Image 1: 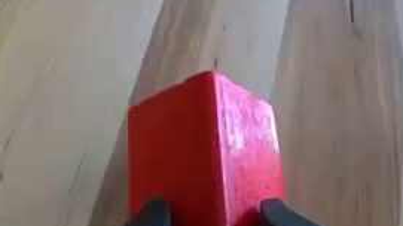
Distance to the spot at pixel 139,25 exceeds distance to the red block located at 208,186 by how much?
About 4.8 centimeters.
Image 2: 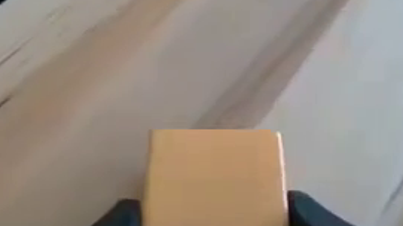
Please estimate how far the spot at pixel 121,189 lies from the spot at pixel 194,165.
About 3.3 centimeters.
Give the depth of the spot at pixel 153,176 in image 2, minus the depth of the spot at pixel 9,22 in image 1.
-3.8 centimeters.
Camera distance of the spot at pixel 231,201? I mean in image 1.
About 9.3 centimeters.
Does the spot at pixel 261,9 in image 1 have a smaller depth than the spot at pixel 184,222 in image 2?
No.
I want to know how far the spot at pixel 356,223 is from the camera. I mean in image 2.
About 12.2 centimeters.
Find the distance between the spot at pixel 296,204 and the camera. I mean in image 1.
About 12.2 centimeters.
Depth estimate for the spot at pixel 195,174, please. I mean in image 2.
About 10.2 centimeters.
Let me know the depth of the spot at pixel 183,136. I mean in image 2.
About 10.7 centimeters.
